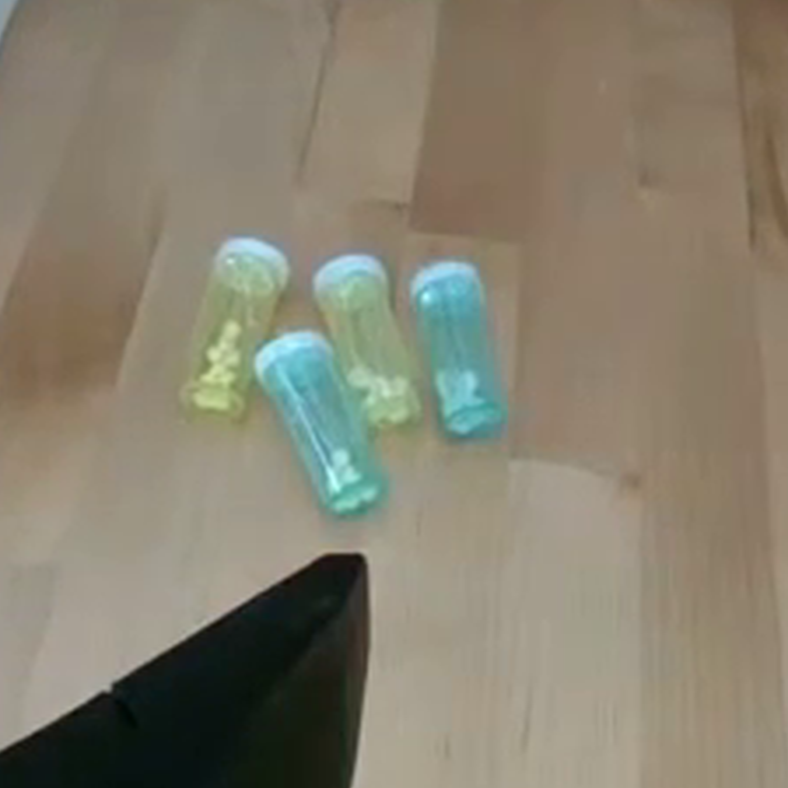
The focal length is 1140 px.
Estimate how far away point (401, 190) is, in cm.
46.4
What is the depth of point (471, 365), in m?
0.40
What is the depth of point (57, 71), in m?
0.48
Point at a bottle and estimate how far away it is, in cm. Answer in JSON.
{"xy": [348, 281], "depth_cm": 40.9}
